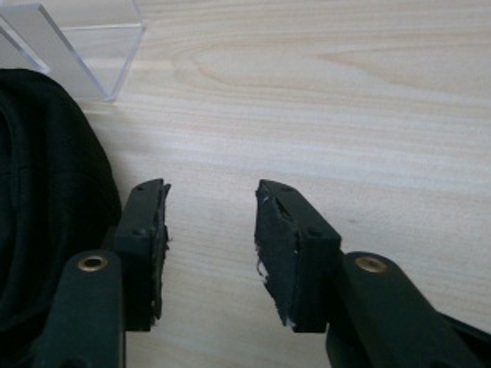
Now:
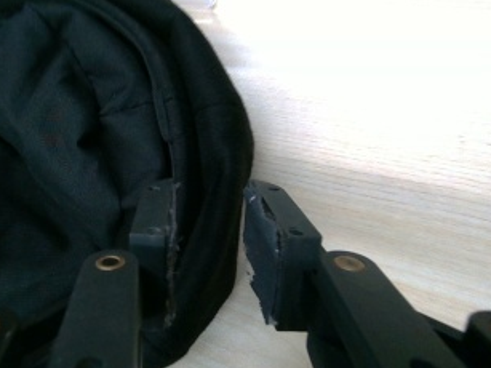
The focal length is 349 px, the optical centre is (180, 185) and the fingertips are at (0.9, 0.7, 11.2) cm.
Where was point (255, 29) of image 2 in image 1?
[154, 119]
